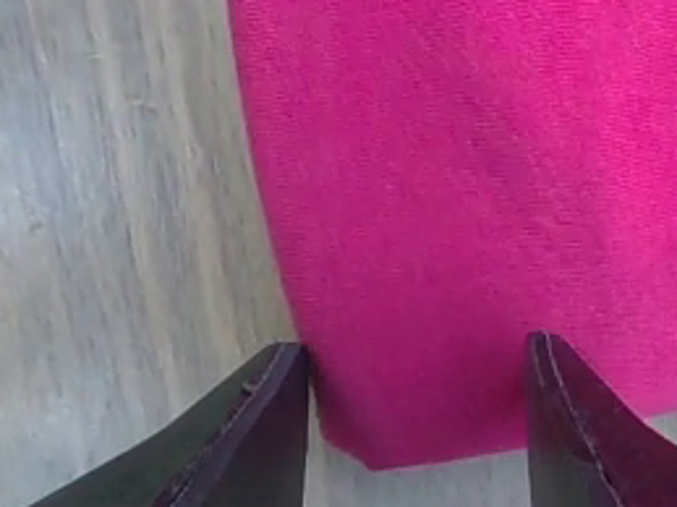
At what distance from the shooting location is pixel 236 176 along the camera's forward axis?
16.1 centimetres

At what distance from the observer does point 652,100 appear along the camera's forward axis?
15.1cm

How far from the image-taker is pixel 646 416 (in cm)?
16.8

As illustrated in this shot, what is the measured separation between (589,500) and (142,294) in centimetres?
9.6

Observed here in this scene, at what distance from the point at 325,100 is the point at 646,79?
48 mm

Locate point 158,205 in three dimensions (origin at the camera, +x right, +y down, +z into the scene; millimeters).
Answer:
(-27, -7, 163)

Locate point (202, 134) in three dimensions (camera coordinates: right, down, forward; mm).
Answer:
(-20, -18, 160)

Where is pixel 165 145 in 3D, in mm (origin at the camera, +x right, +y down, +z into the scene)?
(-26, -17, 160)

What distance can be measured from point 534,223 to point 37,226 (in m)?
0.08

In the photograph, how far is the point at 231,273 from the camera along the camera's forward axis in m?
0.17

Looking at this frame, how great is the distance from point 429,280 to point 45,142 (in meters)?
0.06

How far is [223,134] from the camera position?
160 millimetres

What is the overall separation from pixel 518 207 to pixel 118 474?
0.08 metres

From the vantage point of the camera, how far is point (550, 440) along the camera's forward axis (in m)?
0.11

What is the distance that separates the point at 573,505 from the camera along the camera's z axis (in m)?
0.09

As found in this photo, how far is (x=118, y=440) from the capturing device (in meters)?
0.17

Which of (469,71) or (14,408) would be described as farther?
(14,408)

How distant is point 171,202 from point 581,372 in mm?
70

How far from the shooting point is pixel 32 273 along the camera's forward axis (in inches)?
6.51
